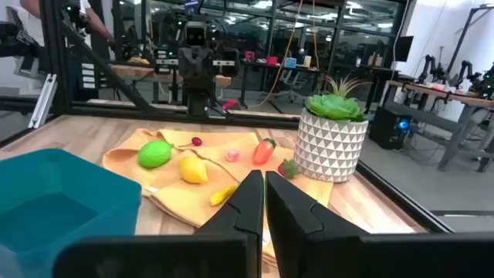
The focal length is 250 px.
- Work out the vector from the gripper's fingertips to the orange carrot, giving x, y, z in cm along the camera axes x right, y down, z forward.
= (3.0, 0.4, 42.3)
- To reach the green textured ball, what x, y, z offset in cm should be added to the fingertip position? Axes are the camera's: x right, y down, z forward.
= (-17.3, 0.8, 34.4)
